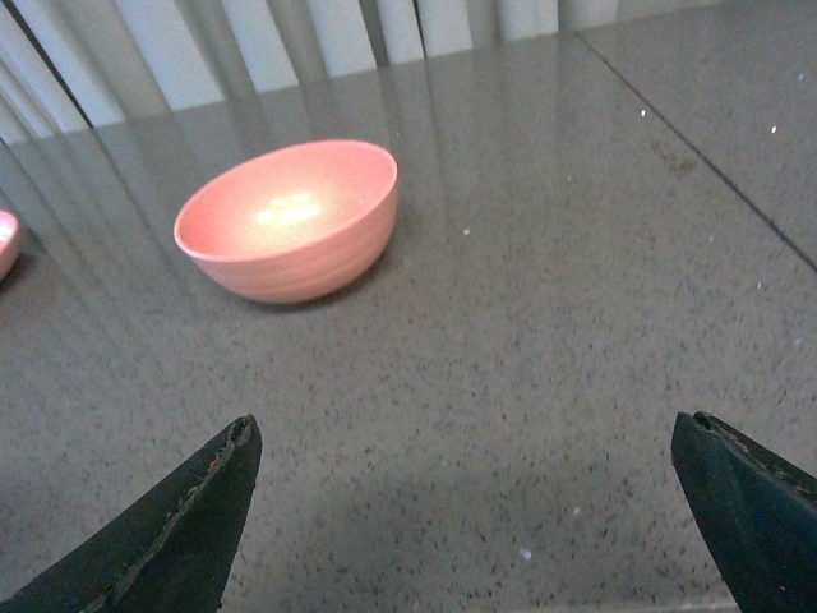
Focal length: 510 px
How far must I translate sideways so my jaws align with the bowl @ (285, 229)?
9.7 centimetres left
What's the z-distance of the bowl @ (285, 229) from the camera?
36.0 centimetres
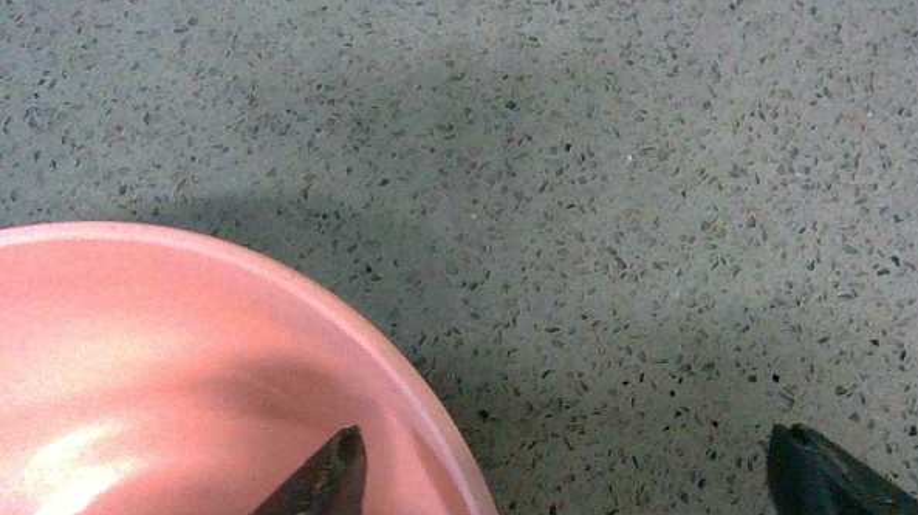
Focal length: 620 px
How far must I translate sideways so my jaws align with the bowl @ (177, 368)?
7.5 centimetres left
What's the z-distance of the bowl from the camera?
12.8 centimetres
